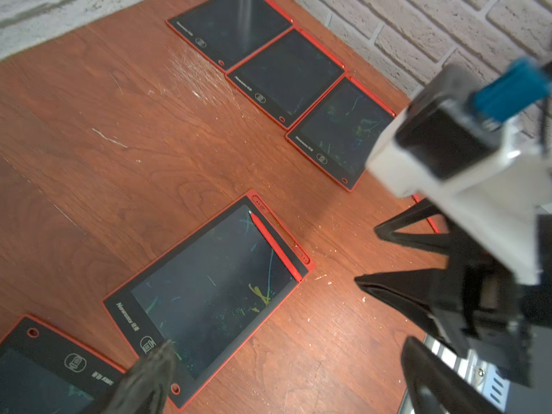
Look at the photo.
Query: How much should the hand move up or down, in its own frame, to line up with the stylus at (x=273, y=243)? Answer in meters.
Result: It's 0.095 meters down in the gripper's frame.
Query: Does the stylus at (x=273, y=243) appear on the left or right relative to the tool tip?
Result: left
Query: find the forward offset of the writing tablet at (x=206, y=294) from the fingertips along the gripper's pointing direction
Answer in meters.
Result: It's 0.152 meters.
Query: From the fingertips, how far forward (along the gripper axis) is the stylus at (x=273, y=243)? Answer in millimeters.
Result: The stylus at (x=273, y=243) is 211 millimeters ahead.
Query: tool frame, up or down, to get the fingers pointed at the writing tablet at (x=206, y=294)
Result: Move down.
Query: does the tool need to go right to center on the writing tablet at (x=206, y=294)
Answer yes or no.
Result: no
